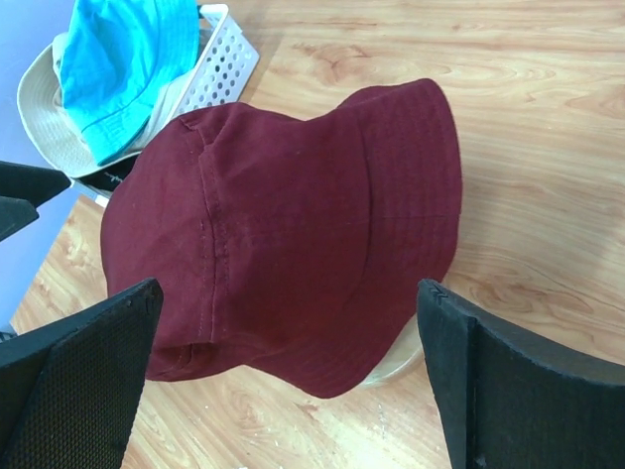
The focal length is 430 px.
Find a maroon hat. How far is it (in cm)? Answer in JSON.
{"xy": [285, 215], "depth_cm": 18.9}
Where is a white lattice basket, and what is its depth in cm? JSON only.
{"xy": [227, 61], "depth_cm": 55.7}
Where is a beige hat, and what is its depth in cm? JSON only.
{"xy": [52, 131], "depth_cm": 60.8}
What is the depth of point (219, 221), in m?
0.182
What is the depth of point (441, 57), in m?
0.432
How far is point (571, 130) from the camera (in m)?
0.340
